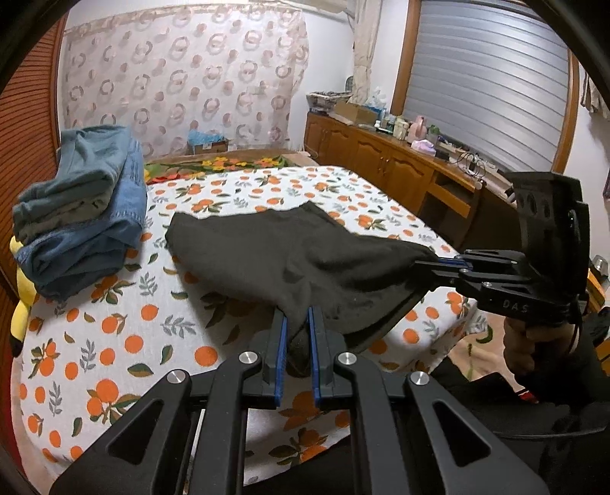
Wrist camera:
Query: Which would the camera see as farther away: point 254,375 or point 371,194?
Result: Point 371,194.
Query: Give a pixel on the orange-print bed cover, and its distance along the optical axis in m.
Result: 114,343, 0.16 m
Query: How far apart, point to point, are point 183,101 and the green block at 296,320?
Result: I don't see the green block anywhere in the frame.
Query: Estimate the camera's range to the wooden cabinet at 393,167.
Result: ~1.40 m.
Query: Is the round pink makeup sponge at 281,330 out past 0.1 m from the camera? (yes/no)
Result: This image doesn't seem to have a round pink makeup sponge in it.
